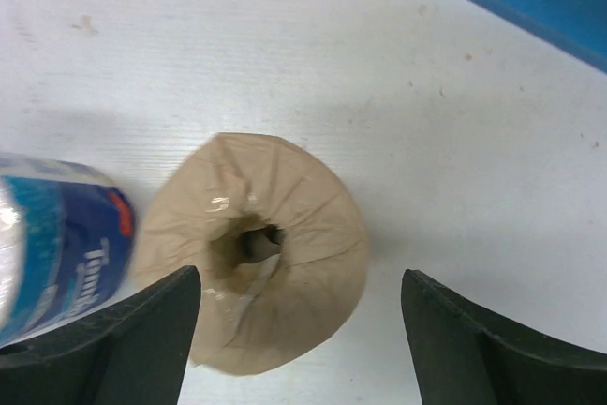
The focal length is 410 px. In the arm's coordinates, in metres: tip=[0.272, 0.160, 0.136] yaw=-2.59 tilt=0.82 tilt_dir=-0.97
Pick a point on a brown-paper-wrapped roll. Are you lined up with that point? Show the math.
Brown-paper-wrapped roll: pixel (253, 217)
Where the gripper would land if lowered vertically: (302, 264)
Gap right in the picture ~ -0.022 m
Gap up in the picture ~ 0.019 m
Picture right, in the arm's axes = (cos(yaw), sin(yaw)) = (cos(-2.59), sin(-2.59)) = (-0.852, -0.524)
Picture up, in the arm's axes = (-sin(yaw), cos(yaw)) = (0.524, -0.852)
Move = gap right * picture right + gap up * picture up = -0.022 * (-0.852, -0.524) + 0.019 * (0.524, -0.852) = (0.029, -0.005) m
Goal = tip + move = (0.272, 0.160) + (0.029, -0.005) = (0.301, 0.155) m
Distance to move = sqrt(0.029**2 + (-0.005)**2) = 0.029 m
Lined up (within 0.02 m)? 0.029 >= 0.02, so no
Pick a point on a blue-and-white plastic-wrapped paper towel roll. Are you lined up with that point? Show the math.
Blue-and-white plastic-wrapped paper towel roll: pixel (24, 219)
Where the gripper would land if lowered vertically: (302, 264)
Gap right in the picture ~ -0.129 m
Gap up in the picture ~ 0.018 m
Picture right, in the arm's axes = (cos(yaw), sin(yaw)) = (cos(-2.59), sin(-2.59)) = (-0.852, -0.524)
Picture up, in the arm's axes = (-sin(yaw), cos(yaw)) = (0.524, -0.852)
Move = gap right * picture right + gap up * picture up = -0.129 * (-0.852, -0.524) + 0.018 * (0.524, -0.852) = (0.119, 0.052) m
Goal = tip + move = (0.272, 0.160) + (0.119, 0.052) = (0.391, 0.212) m
Distance to move = sqrt(0.119**2 + 0.052**2) = 0.130 m
Lined up (within 0.02 m)? 0.130 >= 0.02, so no
